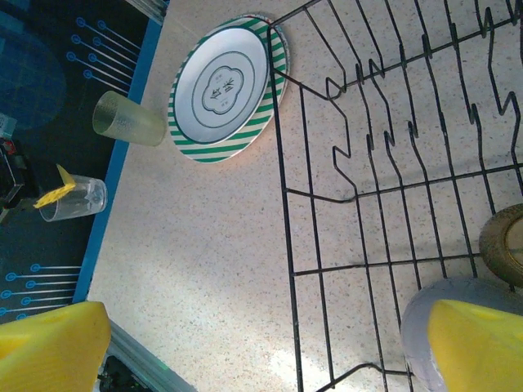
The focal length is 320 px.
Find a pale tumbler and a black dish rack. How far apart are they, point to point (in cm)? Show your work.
Pale tumbler: pixel (120, 118), depth ≈ 54.7 cm
Black dish rack: pixel (373, 73), depth ≈ 40.9 cm
Gap across the image ≈ 38.7 cm
Depth gap = 54.7 - 40.9 = 13.8 cm
Total distance = sqrt(gap across the image^2 + depth gap^2) = sqrt(38.7^2 + 13.8^2) = 41.1 cm
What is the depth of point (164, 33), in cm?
70.0
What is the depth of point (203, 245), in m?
0.529
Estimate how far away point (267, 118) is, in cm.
47.1
